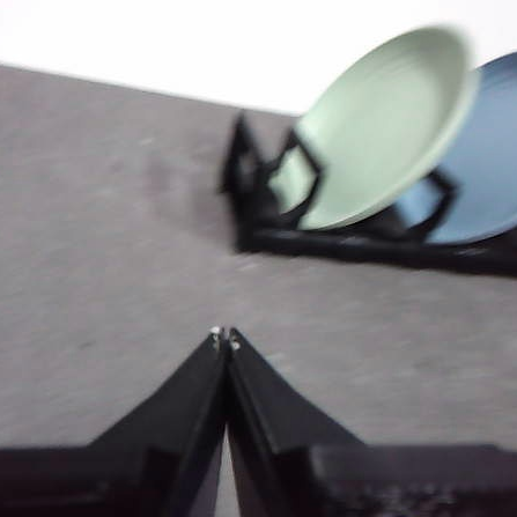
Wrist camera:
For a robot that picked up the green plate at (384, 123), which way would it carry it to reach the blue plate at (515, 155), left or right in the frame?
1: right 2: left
1

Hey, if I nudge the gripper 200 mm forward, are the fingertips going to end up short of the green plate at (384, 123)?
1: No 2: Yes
2

